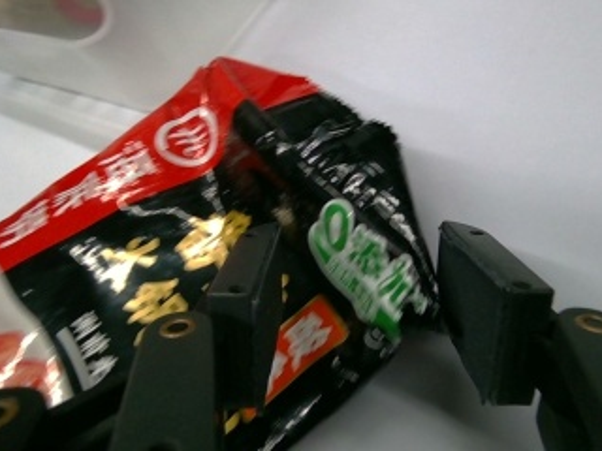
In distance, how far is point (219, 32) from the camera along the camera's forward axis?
8.38 inches

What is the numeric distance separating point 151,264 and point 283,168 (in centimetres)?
3.9

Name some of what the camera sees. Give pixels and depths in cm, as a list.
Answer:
- bag [117,254]: 10.1 cm

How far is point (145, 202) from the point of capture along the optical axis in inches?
4.20

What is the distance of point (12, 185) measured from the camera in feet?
0.813

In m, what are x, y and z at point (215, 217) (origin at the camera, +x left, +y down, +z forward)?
(0.021, -0.002, 0.103)

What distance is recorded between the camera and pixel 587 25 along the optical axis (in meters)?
0.148

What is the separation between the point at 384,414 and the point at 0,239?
0.368 feet

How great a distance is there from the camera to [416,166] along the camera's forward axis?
147 mm

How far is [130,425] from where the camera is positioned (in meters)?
0.048

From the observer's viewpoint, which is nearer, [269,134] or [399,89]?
[269,134]

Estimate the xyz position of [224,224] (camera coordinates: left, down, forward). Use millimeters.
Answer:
(18, 0, 98)

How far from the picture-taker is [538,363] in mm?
67

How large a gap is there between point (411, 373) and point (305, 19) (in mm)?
185

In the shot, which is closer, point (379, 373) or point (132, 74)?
point (379, 373)

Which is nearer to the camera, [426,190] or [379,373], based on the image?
[379,373]

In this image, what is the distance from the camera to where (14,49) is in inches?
9.42

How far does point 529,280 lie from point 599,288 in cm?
6.0
